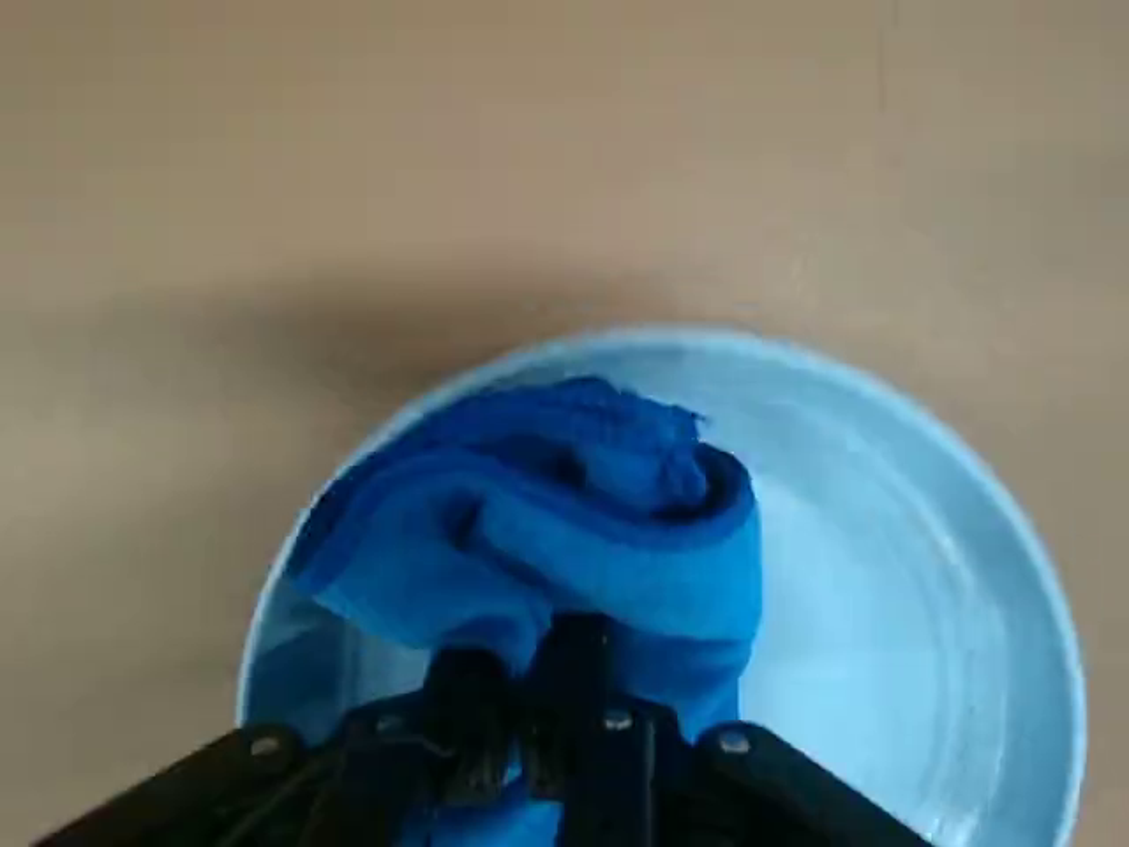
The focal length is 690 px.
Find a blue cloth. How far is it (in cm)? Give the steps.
Position in the image: (526, 503)
Endpoints: (505, 661), (598, 379)
Apparent span = sqrt((598 - 505)**2 + (661 - 379)**2) = 297 px
Real span ~ 6.3 cm
Depth = focal length * real span / apparent span = 690 * 6.3 / 297 = 14.6 cm
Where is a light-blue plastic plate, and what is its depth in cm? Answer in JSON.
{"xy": [914, 662], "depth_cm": 17.3}
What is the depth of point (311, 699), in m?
0.171
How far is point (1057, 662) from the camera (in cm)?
15.6
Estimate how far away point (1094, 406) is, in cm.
17.3
